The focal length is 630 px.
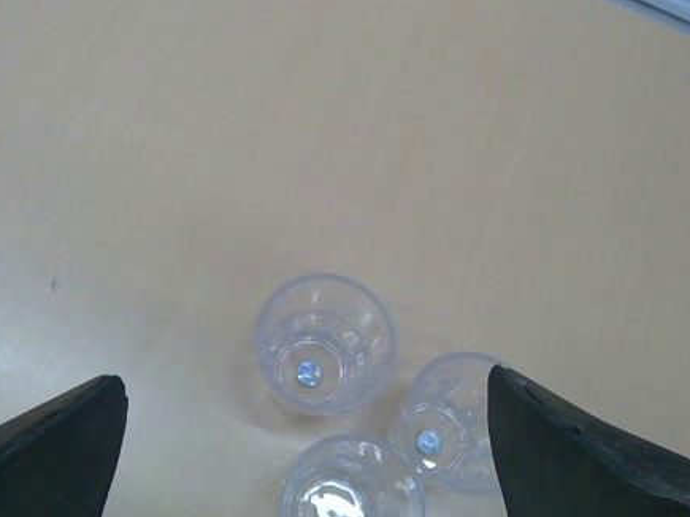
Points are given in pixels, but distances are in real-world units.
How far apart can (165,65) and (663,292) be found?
34.5 cm

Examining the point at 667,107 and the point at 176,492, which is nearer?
the point at 176,492

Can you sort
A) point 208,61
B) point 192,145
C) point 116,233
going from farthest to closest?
1. point 208,61
2. point 192,145
3. point 116,233

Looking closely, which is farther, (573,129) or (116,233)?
(573,129)

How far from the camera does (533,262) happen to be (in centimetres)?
39.0

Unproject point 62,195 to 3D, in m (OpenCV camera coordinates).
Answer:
(-0.162, -0.036, 0.357)

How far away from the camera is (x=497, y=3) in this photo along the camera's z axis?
1.541 ft

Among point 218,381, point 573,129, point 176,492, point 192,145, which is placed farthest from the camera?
point 573,129

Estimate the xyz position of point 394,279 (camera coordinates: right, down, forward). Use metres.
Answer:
(0.029, 0.013, 0.370)

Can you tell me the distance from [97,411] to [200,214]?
248 mm

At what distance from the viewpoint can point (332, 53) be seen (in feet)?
1.41

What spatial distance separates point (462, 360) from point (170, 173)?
0.665 ft

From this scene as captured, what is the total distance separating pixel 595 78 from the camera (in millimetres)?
457

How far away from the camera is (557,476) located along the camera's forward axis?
10.2 centimetres

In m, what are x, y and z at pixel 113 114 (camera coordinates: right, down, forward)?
(-0.141, -0.087, 0.383)

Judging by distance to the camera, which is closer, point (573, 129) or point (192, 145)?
point (192, 145)

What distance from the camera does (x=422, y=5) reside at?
0.46 m

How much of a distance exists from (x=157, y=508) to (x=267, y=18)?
1.037 feet

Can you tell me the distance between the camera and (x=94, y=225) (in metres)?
0.35

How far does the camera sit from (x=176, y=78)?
40.1 centimetres

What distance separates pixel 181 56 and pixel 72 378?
0.704 ft

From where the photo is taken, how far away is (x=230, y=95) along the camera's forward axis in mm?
402
